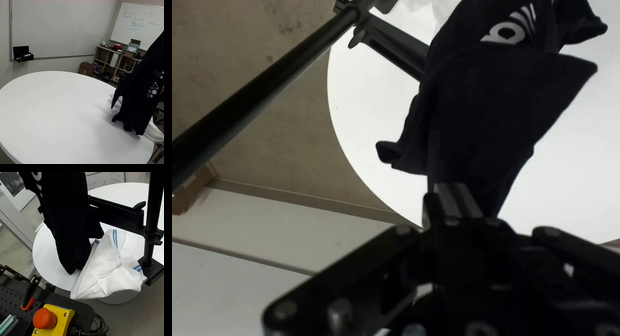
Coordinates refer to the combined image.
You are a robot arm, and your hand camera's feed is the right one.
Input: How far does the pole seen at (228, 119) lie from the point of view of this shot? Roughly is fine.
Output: Around 29 cm
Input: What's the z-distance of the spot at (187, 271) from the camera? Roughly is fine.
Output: Around 210 cm
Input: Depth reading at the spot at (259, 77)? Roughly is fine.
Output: Around 33 cm
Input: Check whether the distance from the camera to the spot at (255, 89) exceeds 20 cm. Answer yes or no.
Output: Yes
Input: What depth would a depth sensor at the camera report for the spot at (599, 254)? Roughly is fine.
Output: Around 11 cm
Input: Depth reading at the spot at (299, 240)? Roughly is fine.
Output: Around 222 cm
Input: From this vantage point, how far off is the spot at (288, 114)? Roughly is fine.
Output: Around 189 cm
